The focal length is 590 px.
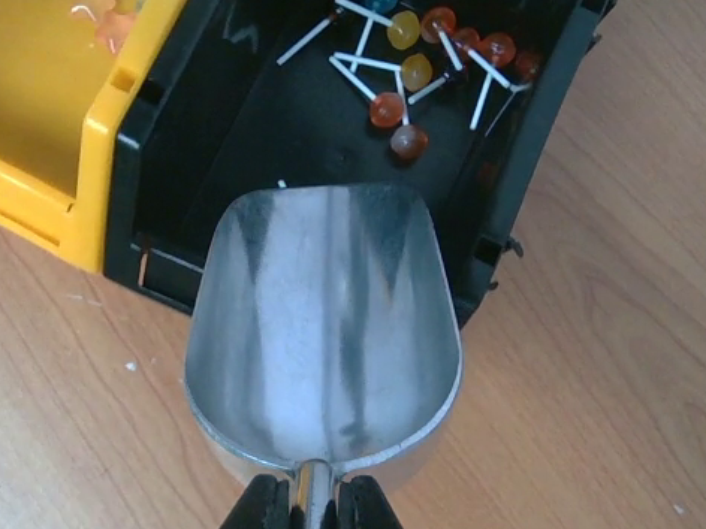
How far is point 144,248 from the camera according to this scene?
198 mm

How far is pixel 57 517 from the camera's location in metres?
0.223

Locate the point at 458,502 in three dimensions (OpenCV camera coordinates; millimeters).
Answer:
(44, 99, 240)

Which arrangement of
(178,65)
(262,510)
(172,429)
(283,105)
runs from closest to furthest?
(262,510), (178,65), (172,429), (283,105)

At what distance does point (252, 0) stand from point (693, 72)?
204 millimetres

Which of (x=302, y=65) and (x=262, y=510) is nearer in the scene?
(x=262, y=510)

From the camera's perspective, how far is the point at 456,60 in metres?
0.259

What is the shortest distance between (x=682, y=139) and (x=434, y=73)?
11.6 cm

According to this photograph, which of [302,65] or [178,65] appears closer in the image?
[178,65]

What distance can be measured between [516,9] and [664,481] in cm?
20.5

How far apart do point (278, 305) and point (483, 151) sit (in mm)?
144

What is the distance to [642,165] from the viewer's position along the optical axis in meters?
0.273

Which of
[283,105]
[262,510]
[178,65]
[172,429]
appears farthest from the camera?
[283,105]

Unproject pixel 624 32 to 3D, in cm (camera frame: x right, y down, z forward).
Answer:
(12.4, -10.6, 28.3)

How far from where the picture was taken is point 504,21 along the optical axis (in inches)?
10.02

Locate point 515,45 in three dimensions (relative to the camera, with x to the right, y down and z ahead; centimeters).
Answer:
(6.8, -9.2, 25.7)

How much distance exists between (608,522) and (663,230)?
0.128 meters

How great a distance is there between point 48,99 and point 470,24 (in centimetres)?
18.6

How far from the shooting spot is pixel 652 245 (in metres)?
0.267

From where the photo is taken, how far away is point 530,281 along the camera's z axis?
0.849 ft

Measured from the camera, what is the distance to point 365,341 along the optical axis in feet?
0.388

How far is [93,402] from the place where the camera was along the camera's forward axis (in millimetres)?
232

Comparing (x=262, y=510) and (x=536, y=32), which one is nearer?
(x=262, y=510)
